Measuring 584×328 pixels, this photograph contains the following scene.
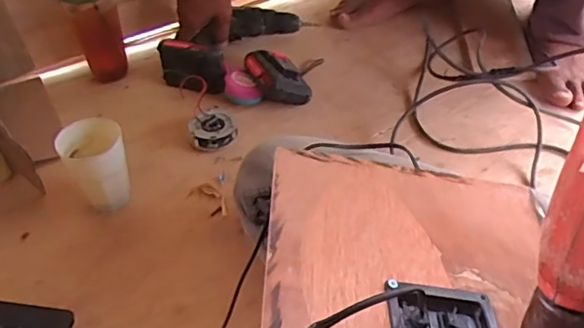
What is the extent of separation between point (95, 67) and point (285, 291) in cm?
65.8

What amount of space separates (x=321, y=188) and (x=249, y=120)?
14.72 inches

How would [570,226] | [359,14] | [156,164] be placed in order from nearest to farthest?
[570,226], [156,164], [359,14]

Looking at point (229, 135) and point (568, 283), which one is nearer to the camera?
point (568, 283)

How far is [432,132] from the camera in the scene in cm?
79.8

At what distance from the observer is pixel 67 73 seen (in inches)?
35.16

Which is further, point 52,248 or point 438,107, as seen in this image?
point 438,107

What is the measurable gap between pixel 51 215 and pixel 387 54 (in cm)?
59.4

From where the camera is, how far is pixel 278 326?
0.335 metres

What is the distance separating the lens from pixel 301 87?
32.00 inches

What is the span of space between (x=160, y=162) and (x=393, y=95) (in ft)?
1.236

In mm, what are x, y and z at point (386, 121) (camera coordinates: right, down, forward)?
(144, -65, 817)

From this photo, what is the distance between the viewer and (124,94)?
850 millimetres

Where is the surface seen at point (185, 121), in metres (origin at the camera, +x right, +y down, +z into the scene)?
(-0.160, -0.064, 0.813)

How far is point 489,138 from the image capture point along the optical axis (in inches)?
30.75

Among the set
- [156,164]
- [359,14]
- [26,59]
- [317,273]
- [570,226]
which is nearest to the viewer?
[570,226]

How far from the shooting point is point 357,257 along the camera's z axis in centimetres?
39.7

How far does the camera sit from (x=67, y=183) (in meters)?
0.712

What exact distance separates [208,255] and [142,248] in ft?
0.278

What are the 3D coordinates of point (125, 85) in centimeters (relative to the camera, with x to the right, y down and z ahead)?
(-26.8, -12.6, 87.8)

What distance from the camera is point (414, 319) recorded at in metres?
0.369

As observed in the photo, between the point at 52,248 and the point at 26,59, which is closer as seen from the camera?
the point at 52,248

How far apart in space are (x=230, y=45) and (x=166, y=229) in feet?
1.293
